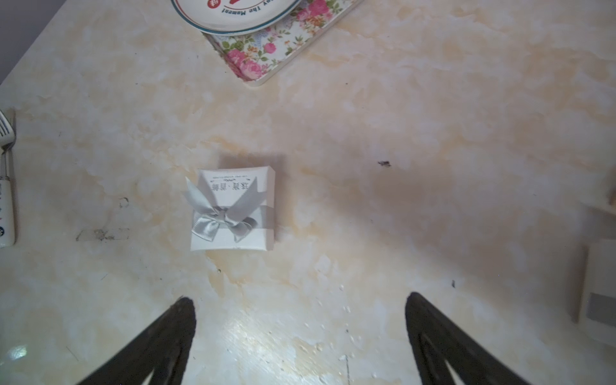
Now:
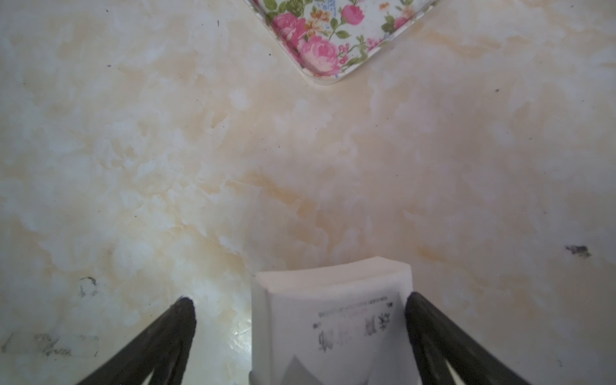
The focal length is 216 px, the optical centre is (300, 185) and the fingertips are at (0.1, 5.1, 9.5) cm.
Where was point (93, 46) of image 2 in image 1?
[128, 73]
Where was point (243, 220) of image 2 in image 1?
[209, 161]
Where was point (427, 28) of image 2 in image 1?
[311, 52]
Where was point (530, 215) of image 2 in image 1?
[360, 147]
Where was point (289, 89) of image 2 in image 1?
[235, 90]
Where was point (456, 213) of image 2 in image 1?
[321, 149]
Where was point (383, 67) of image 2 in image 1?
[287, 75]
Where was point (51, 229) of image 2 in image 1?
[103, 174]
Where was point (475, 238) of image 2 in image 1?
[331, 161]
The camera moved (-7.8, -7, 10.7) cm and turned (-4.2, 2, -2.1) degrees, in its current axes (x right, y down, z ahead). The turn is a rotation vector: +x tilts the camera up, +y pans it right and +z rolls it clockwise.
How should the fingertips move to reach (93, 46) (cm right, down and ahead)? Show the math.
Match in image 1: (128, 73)
Lens distortion: small
With the camera's turn undone = (128, 73) rotated by (4.2, -2, 2.1) degrees = (112, 41)
Shift in x = 112 - 93 = 19 px
Pixels from centre = 112 - 300 = -188 px
Depth = (focal length * move right - pixels from centre * move ahead) / shift = (216 * (-7.8) - (-188) * 10.7) / 19 = (-1684.8 - (-2011.6)) / 19 = 326.8 / 19 = 17.2 cm
Right of the camera ≈ -16.5 cm
Down from the camera ≈ -10.4 cm
Offset = (right, down, depth) - fingertips = (-16.5, -10.4, 17.2) - (0.1, 5.1, 9.5) = (-16.6, -15.5, 7.7) cm
Between the fingers? no
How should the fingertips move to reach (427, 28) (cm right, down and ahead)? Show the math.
Match in image 1: (311, 52)
Lens distortion: small
With the camera's turn undone = (311, 52) rotated by (4.2, -2, 2.1) degrees = (309, 30)
Shift in x = 309 - 427 = -118 px
Pixels from centre = 309 - 300 = 9 px
Depth = (focal length * move right - pixels from centre * move ahead) / shift = (216 * (-7.8) - 9 * 10.7) / (-118) = (-1684.8 - 96.3) / (-118) = -1781.1 / (-118) = 15.1 cm
Right of the camera ≈ 8.9 cm
Down from the camera ≈ -10.3 cm
Offset = (right, down, depth) - fingertips = (8.9, -10.3, 15.1) - (0.1, 5.1, 9.5) = (8.8, -15.4, 5.6) cm
Between the fingers? no
